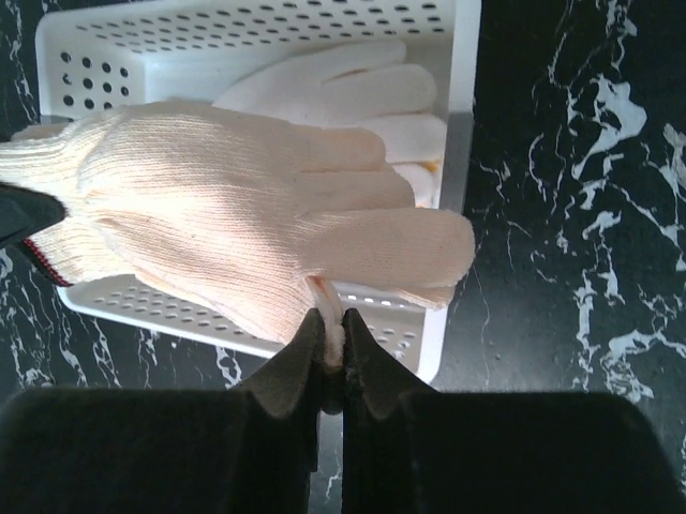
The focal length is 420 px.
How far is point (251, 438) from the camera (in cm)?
3.4
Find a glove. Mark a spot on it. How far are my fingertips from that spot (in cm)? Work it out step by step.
Where the fingertips would meet: at (336, 317), depth ≈ 14.9 cm
Glove: at (234, 211), depth ≈ 15.0 cm
Ahead = object depth − fingertip depth = 15.0 − 14.9 = 0.1 cm
Right of the fingertips ≈ -3.7 cm
Down from the fingertips ≈ -3.7 cm
Total distance = √(ahead² + right² + down²) = √(0.1² + (-3.7)² + (-3.7)²) = 5.2 cm
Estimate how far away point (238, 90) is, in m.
0.312
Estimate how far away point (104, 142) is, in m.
0.156
